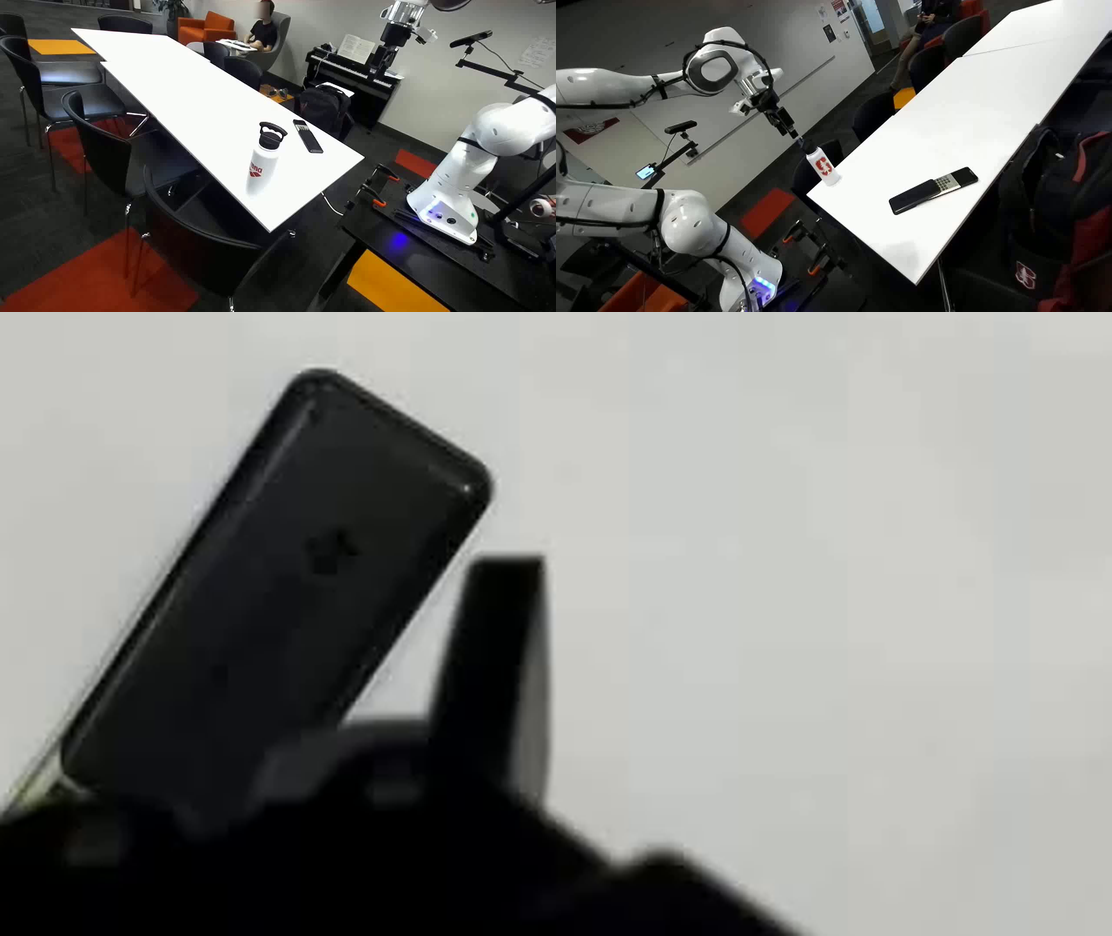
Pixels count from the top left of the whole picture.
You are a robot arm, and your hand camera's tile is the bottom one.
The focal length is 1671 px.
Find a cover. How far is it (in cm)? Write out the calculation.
Pixel: (294, 577)
Opposite edges: (177, 558), (362, 682)
Apparent size = √((362 - 177)² + (682 - 558)²) = 223 px
Real size ≈ 8.3 cm
Depth = focal length · real size / apparent size = 1671 · 8.3 / 223 = 62.2 cm
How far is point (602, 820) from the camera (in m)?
0.67
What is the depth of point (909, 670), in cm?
65.6
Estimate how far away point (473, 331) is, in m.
0.60
